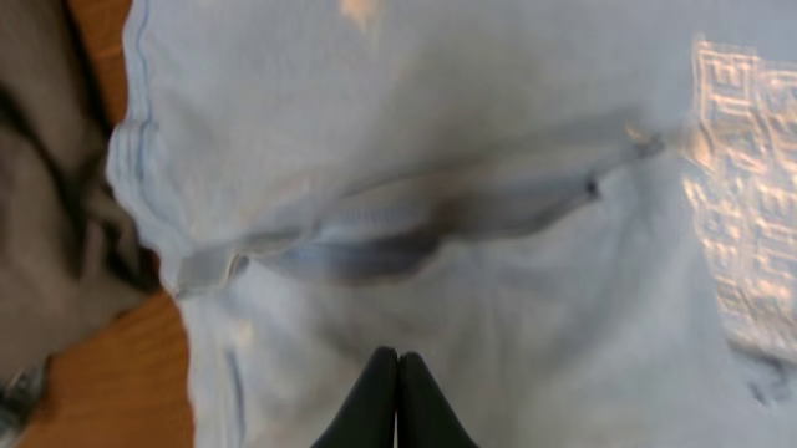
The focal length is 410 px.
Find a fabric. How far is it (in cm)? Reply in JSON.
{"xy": [391, 191], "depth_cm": 16.3}
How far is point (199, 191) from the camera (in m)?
0.182
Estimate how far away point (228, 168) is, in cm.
17.7
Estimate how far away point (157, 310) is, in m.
0.200
